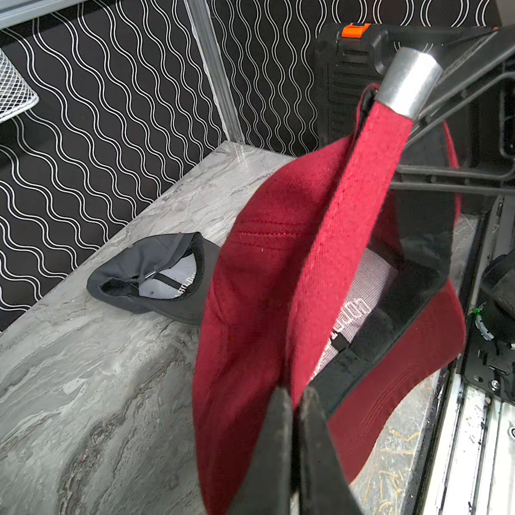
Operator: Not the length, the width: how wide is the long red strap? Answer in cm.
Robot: roughly 1.7 cm
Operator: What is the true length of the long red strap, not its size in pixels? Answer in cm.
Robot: Estimated 8.5 cm.
